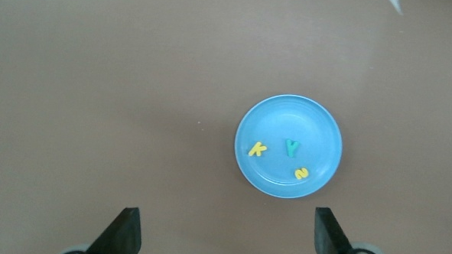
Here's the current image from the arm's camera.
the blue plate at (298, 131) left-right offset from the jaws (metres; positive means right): 0.108
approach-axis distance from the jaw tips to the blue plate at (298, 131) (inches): 15.9
